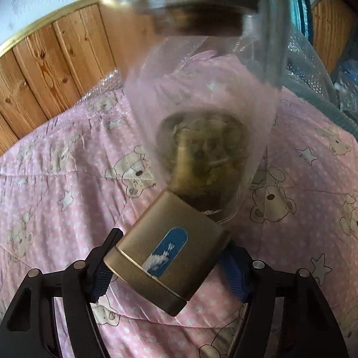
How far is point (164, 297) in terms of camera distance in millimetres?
66

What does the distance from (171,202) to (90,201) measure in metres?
0.10

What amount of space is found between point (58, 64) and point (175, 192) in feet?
1.12

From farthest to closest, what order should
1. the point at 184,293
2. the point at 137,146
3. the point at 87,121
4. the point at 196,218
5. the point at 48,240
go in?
1. the point at 87,121
2. the point at 137,146
3. the point at 48,240
4. the point at 196,218
5. the point at 184,293

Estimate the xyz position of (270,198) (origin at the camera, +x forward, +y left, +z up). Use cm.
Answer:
(13.3, -8.1, -1.6)

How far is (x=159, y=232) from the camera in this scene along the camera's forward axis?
0.274 ft

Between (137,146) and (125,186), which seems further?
(137,146)

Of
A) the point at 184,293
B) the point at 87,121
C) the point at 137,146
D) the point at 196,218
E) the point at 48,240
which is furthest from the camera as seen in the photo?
the point at 87,121

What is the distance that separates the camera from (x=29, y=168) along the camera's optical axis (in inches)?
7.59

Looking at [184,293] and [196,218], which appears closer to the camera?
[184,293]

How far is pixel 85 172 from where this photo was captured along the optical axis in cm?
17.0

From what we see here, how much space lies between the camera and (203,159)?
0.09 meters

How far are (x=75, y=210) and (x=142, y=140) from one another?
10.5 centimetres

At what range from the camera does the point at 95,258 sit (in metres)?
0.07

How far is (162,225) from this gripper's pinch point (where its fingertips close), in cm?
4.5

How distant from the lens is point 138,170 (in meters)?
0.16

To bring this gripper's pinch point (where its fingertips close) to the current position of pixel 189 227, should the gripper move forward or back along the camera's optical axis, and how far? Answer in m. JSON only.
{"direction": "back", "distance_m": 0.040}

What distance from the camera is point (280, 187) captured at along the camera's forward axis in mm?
138

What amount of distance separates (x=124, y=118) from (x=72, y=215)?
152mm

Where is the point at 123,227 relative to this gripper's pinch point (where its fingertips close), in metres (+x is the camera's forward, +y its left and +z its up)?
(0.002, 0.039, 0.002)

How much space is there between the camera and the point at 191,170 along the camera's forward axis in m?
0.09

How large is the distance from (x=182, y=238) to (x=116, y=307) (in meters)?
0.08

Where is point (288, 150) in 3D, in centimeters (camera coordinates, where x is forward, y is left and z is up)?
(16.4, -12.6, 3.4)

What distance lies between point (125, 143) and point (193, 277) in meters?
0.16

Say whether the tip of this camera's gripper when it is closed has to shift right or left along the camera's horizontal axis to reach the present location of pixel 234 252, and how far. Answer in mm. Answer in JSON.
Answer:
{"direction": "right", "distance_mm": 38}

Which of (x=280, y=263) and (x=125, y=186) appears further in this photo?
(x=125, y=186)

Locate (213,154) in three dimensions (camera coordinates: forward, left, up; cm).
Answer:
(8.8, -1.8, 1.3)
